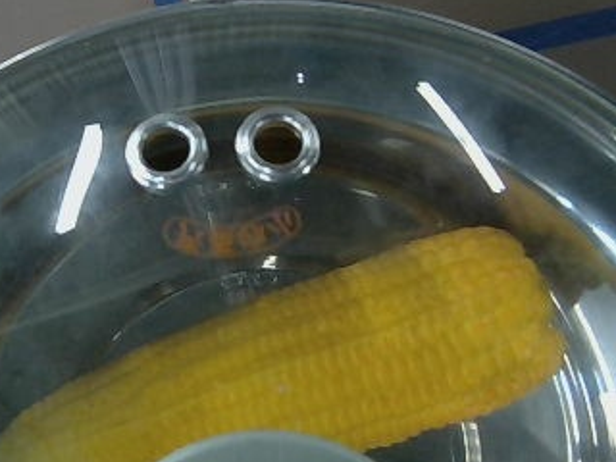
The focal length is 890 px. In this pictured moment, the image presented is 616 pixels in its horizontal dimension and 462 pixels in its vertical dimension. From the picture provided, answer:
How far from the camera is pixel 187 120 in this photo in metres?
0.217

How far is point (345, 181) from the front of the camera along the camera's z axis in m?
0.250

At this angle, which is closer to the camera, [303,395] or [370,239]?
[303,395]

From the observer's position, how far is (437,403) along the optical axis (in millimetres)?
238

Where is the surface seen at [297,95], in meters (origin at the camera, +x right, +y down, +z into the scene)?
(-0.003, -0.033, 0.218)

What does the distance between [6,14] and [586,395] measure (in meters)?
0.239

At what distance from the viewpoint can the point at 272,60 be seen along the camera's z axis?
210mm

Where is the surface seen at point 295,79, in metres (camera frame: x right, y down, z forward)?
(-0.003, -0.036, 0.215)

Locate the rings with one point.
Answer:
(168, 149)

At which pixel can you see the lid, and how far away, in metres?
(149, 278), 0.263 metres

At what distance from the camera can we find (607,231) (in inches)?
8.59

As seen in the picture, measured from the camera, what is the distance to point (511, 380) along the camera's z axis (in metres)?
0.239

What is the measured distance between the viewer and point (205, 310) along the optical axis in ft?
0.875

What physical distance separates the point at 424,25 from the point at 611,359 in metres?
0.099

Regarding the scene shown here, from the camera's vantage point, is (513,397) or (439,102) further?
(513,397)

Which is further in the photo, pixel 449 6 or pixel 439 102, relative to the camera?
pixel 449 6

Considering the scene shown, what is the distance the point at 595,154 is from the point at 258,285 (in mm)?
105

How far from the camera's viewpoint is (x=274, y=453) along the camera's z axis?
16.0 centimetres

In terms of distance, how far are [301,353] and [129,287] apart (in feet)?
0.196
